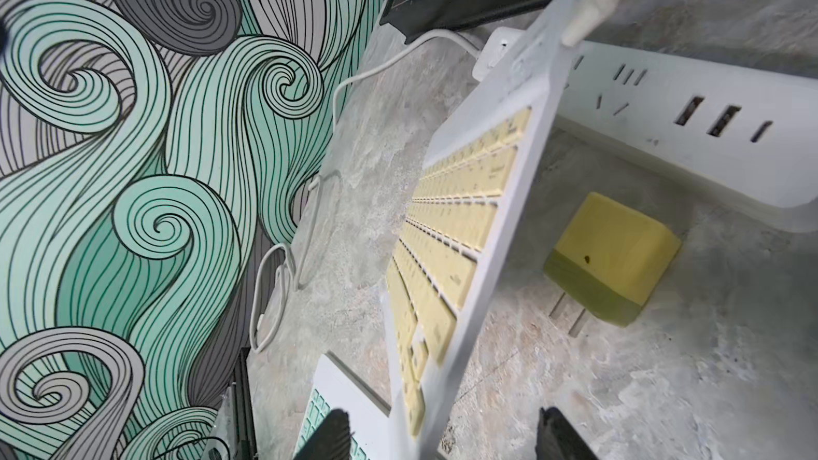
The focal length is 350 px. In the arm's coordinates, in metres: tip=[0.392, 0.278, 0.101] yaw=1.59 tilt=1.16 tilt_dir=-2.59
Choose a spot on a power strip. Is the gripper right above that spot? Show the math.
Power strip: at (777, 144)
Where the gripper would land: (438, 427)
Gap right in the image ≈ 0.085 m
Gap up in the image ≈ 0.081 m
Image right, in the arm's axes = (cos(yaw), sin(yaw)) = (cos(1.59), sin(1.59)) = (-0.019, 1.000)
Image up, in the arm's axes = (-sin(yaw), cos(yaw)) = (-1.000, -0.019)
Move = gap right × image right + gap up × image up = 0.085 × (-0.019, 1.000) + 0.081 × (-1.000, -0.019) = (-0.083, 0.083) m
Goal = tip + move = (0.392, 0.278) + (-0.083, 0.083) = (0.309, 0.361) m
Distance to move = √((-0.083)² + 0.083²) = 0.117 m
Lined up (within 0.02 m)? 0.117 ≥ 0.02, so no
